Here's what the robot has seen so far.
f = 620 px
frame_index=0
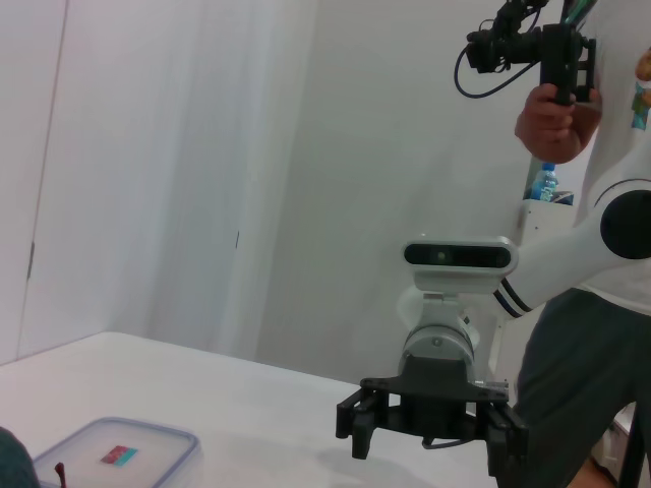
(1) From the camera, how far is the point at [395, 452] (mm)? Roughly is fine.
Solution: 696 millimeters
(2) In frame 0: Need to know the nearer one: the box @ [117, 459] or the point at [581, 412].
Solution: the box @ [117, 459]
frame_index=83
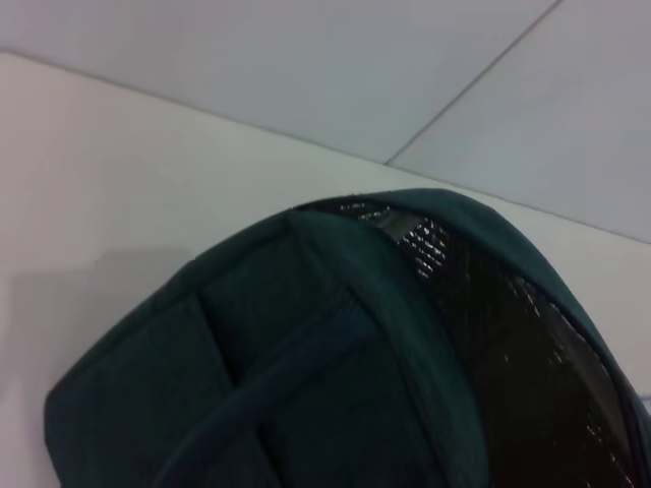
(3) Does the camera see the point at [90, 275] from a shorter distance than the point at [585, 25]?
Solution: yes
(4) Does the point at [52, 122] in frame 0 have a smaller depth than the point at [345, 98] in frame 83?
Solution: no
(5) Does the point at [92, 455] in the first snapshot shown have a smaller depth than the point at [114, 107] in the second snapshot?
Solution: no
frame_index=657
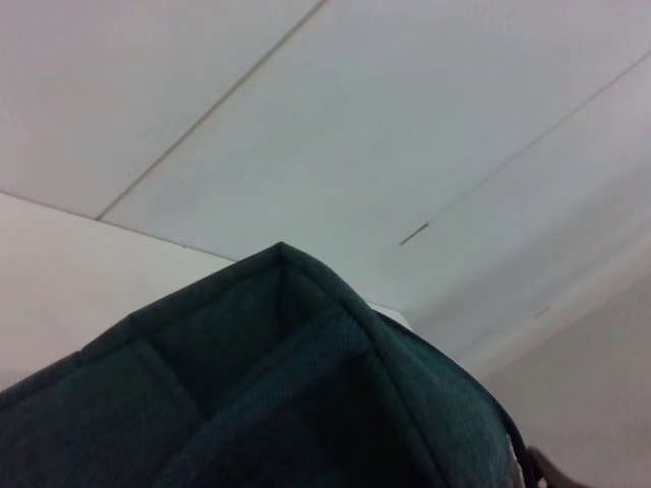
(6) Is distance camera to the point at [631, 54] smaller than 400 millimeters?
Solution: no
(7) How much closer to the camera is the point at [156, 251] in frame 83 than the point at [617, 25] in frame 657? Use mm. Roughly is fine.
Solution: 208 millimeters
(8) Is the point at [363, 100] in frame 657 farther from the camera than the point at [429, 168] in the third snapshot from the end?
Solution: no
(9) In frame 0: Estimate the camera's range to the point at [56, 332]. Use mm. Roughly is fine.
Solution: 818 millimeters
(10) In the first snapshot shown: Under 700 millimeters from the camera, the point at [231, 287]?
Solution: no
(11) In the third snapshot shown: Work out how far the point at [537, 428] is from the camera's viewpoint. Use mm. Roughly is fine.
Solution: 1669 millimeters
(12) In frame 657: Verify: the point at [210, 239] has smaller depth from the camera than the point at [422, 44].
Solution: no
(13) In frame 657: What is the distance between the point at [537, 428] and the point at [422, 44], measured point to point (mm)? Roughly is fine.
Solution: 1447 millimeters
